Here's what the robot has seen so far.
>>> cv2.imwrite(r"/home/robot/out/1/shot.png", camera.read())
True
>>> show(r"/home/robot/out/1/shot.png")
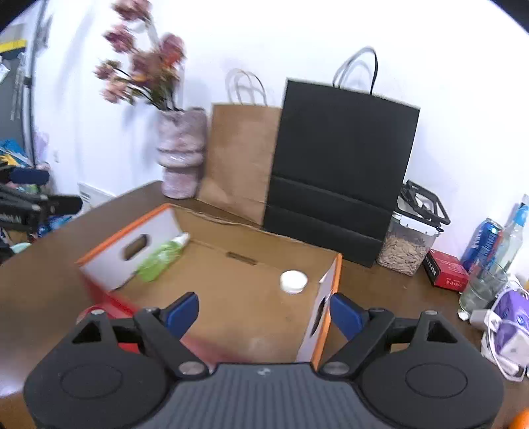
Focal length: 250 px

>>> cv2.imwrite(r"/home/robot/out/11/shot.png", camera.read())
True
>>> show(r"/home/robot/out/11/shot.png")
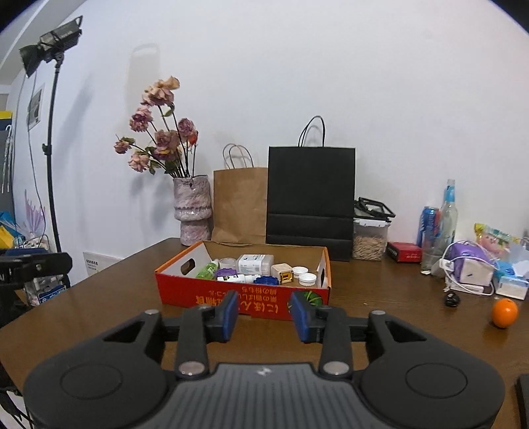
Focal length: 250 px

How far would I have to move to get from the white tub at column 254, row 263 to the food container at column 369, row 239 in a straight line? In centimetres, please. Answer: 35.0 cm
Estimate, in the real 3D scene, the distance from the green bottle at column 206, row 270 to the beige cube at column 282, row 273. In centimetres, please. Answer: 17.3 cm
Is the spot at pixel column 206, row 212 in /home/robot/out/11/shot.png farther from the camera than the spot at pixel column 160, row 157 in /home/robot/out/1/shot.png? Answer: yes
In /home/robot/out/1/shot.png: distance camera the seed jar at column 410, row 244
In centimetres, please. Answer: 43.1 cm
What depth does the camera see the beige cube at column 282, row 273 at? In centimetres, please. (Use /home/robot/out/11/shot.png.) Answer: 55.2 cm
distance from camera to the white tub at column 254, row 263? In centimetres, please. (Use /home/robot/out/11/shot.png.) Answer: 57.7 cm
